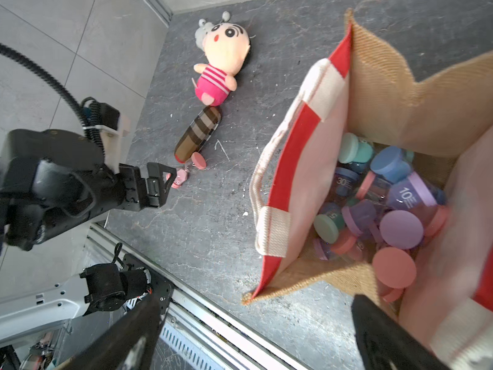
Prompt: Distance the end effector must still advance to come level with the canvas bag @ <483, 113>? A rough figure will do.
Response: 12 cm

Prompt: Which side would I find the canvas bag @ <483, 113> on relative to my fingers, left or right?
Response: Right

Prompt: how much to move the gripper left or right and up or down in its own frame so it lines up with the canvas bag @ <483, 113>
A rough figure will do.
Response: 19 cm to the right; 6 cm up

